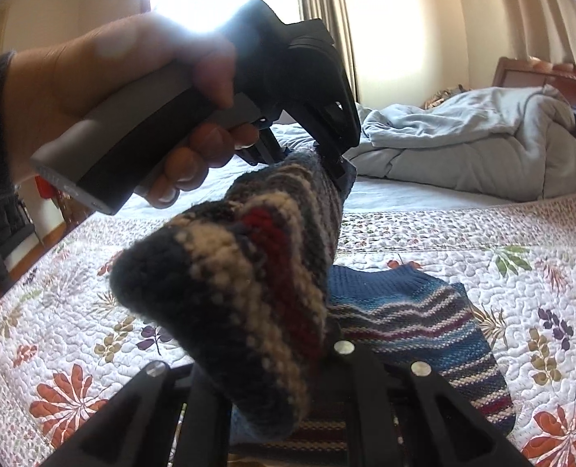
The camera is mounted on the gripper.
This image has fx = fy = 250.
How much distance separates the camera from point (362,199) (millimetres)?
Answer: Approx. 637 mm
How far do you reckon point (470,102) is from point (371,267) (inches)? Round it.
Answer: Approx. 28 in
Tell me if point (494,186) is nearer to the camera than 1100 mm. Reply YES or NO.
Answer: YES
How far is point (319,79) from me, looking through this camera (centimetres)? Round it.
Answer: Approx. 12 cm
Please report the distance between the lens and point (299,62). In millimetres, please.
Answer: Approx. 113 mm
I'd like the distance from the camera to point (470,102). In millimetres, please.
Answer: Approx. 596 mm
